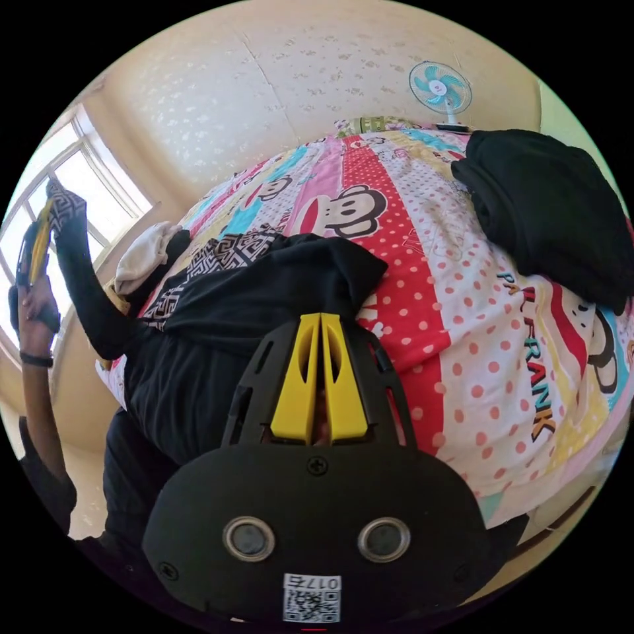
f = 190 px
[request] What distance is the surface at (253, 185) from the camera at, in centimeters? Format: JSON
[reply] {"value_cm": 73.8}
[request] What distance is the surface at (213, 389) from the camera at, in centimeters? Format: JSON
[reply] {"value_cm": 19.8}
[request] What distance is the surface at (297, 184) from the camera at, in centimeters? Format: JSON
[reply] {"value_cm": 54.7}
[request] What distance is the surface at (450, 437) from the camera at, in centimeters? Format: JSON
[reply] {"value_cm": 9.3}
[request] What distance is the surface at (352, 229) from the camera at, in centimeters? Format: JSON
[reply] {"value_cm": 29.1}
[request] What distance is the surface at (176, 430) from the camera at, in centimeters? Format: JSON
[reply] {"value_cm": 18.9}
